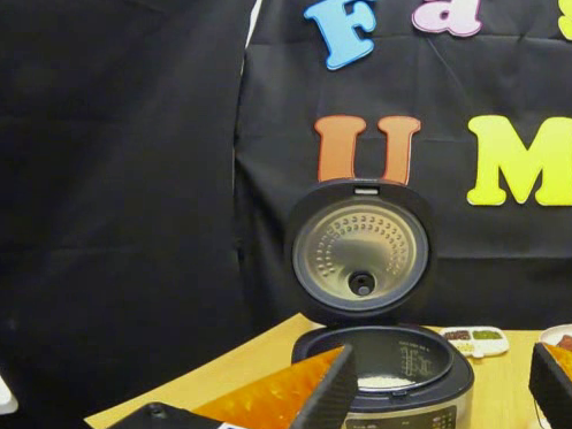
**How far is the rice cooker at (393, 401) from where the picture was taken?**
12.3 inches

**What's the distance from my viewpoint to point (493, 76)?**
34.1 inches

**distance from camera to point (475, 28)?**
34.2 inches

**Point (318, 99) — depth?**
42.9 inches

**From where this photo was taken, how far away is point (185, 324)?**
40.1 inches

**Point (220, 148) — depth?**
43.7 inches

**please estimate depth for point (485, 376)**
21.2 inches

